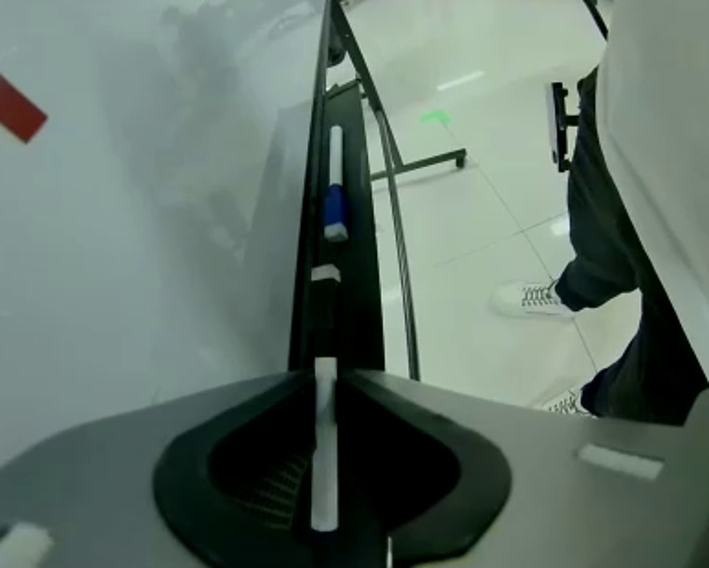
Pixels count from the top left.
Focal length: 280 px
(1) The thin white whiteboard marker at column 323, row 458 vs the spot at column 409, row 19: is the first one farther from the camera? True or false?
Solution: False.
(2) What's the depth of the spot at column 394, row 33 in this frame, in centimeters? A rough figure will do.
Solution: ~191 cm.
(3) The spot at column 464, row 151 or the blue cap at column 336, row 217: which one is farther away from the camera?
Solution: The spot at column 464, row 151.
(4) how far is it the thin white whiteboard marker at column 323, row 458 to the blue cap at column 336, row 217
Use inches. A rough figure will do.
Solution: ~5 in.
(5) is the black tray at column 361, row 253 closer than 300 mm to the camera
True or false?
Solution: True.
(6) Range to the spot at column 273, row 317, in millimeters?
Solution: ~131 mm.
